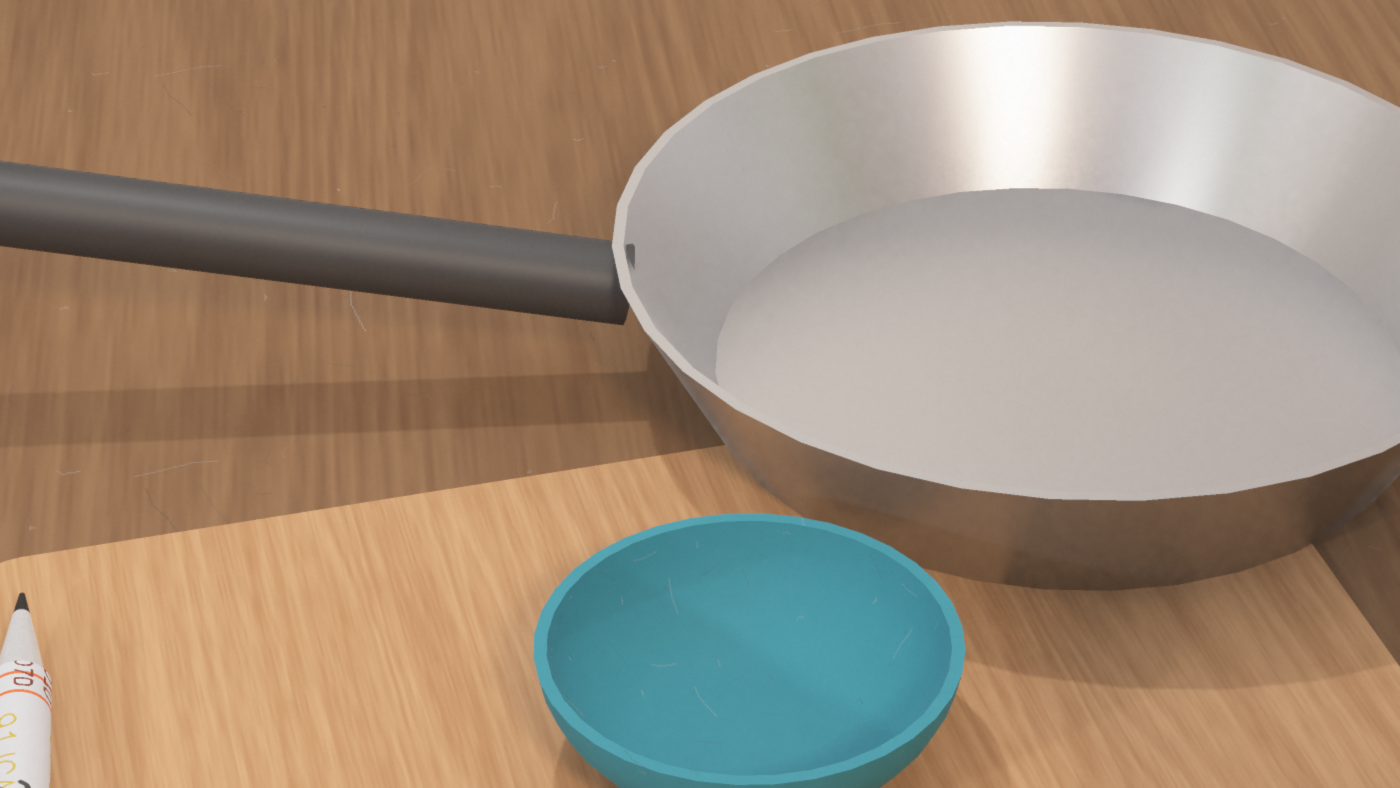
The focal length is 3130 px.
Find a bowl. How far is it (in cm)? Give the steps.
Location: (749, 656)
Edges: (534, 650), (964, 650)
Size in pixels = 964 − 534 = 430 px
Physical size ≈ 9.7 cm
Distance from the camera = focal length × physical size / size in pixels = 3130 × 9.7 / 430 = 70.6 cm
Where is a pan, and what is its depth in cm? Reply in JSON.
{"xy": [946, 289], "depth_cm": 87.8}
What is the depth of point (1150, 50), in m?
0.917
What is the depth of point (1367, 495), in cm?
77.5
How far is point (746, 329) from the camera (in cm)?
86.2
